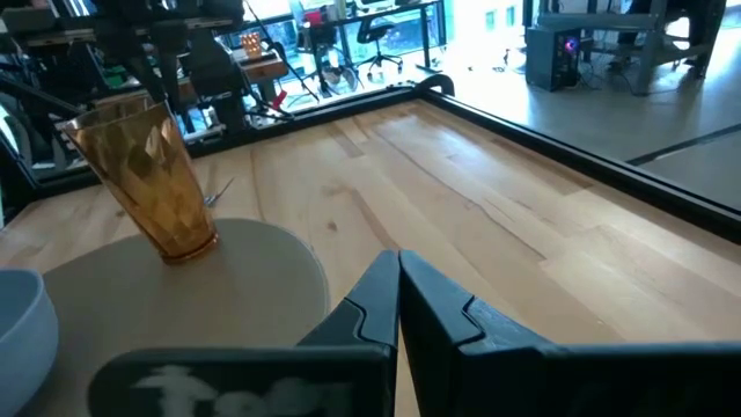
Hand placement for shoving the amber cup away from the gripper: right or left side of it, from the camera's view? right
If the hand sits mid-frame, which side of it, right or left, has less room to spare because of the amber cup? left
